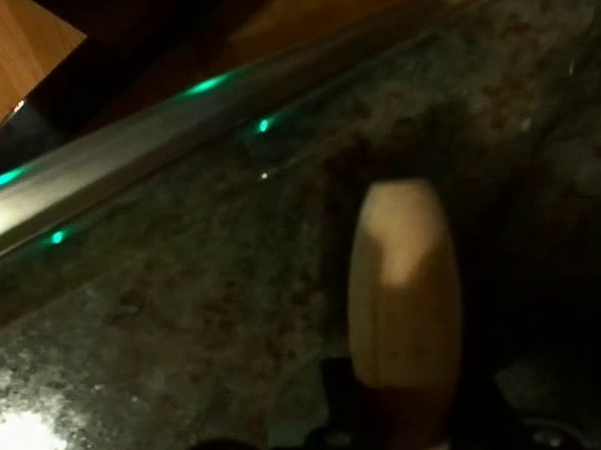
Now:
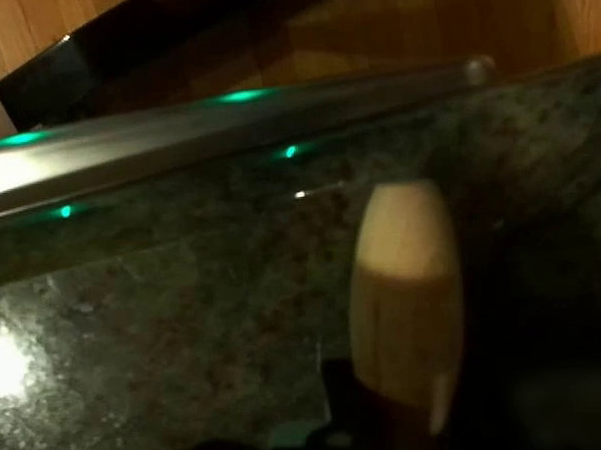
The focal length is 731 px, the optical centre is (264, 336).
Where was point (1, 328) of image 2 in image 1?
[50, 350]
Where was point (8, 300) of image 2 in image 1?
[52, 320]
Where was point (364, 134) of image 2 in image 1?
[369, 68]
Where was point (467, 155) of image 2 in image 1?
[478, 62]
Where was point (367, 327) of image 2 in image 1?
moved
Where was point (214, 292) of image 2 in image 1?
[255, 262]
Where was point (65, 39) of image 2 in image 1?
[20, 105]
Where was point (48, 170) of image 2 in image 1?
[56, 192]
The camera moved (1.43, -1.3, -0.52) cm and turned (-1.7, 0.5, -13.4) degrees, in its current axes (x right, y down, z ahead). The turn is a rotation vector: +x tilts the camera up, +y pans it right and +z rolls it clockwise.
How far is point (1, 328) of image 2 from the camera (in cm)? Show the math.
In image 1: (50, 350)
Lens distortion: small
Without the rotation = (50, 350) rotated by (1.7, -0.5, 13.4) degrees = (48, 278)
Disparity in y = 278 - 328 = -50 px
Pixels from centre = 278 - 336 = -58 px
Depth = (focal length · move down - pixels from centre · move ahead) / disparity = (731 · (-1.3) - (-58) · (-0.52)) / (-50) = (-950.3 - 30.16) / (-50) = -980.46 / (-50) = 19.6 cm
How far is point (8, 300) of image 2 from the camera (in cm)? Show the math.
In image 1: (52, 320)
Lens distortion: small
Without the rotation = (52, 320) rotated by (1.7, -0.5, 13.4) degrees = (57, 249)
Disparity in y = 249 - 300 = -51 px
Pixels from centre = 249 - 336 = -87 px
Depth = (focal length · move down - pixels from centre · move ahead) / disparity = (731 · (-1.3) - (-87) · (-0.52)) / (-51) = (-950.3 - 45.24) / (-51) = -995.54 / (-51) = 19.5 cm
